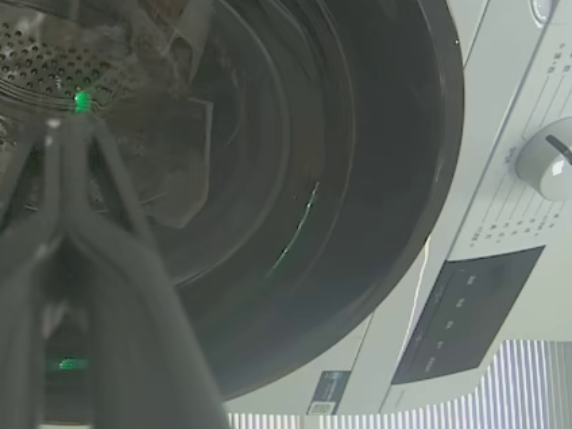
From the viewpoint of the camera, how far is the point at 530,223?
598mm

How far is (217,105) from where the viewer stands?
465 millimetres

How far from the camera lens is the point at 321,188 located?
47.2 centimetres

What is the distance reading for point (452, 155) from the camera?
1.493 ft

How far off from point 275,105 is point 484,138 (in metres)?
0.154

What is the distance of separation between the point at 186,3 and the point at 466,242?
0.306m

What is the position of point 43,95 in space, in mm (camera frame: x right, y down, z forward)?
(-174, -85, 466)

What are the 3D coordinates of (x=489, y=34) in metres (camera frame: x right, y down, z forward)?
(0.123, -0.113, 0.449)

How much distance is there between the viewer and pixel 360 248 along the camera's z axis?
19.47 inches

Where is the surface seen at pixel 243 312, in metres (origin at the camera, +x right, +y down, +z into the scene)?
(-0.033, 0.071, 0.522)

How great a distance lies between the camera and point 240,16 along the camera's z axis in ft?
1.299

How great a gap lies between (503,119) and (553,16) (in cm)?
7.8

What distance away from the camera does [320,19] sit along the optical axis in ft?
1.281

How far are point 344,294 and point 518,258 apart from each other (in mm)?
183

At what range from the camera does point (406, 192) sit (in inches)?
18.45

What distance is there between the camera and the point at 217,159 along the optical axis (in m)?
0.493

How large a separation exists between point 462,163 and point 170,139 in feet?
0.673

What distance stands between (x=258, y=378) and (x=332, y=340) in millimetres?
65
